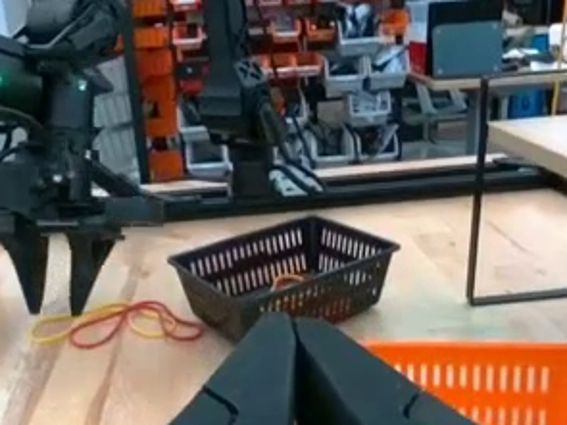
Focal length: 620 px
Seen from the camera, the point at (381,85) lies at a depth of 2330 mm.
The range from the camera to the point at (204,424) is 64 mm.
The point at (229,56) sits 705 mm from the camera.
